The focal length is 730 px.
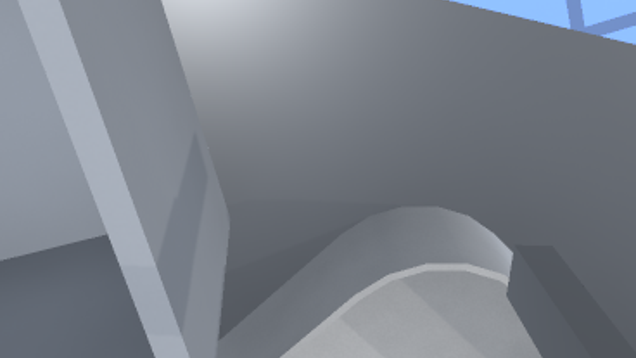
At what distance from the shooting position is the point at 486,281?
0.234 metres

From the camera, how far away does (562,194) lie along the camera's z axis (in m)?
0.228

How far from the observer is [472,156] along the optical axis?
22.1 cm

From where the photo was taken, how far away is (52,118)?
0.204 meters

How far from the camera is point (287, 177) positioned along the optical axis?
220mm

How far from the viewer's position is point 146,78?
156 mm

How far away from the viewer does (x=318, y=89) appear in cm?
21.0

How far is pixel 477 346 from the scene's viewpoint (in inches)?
9.59

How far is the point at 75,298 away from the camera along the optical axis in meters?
0.186
